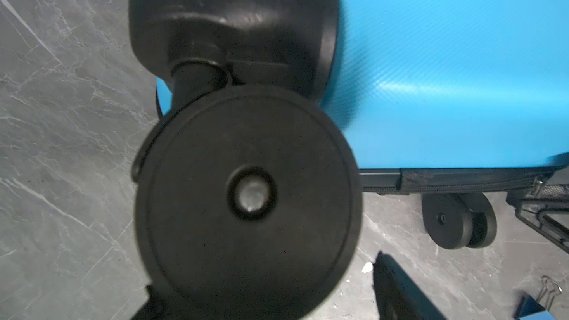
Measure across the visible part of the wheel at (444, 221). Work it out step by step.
Physical size ≈ 5.2 cm
Endpoints: (423, 221), (473, 221)
Size in the image = 473 − 423 = 50 px
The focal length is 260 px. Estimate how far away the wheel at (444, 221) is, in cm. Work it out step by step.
Depth = focal length × physical size ÷ size in the image = 260 × 5.2 ÷ 50 = 27.0 cm
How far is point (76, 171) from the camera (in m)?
0.257
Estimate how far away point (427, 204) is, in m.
0.302
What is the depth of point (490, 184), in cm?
18.4
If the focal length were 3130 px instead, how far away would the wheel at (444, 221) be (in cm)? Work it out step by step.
Depth = focal length × physical size ÷ size in the image = 3130 × 5.2 ÷ 50 = 325.5 cm
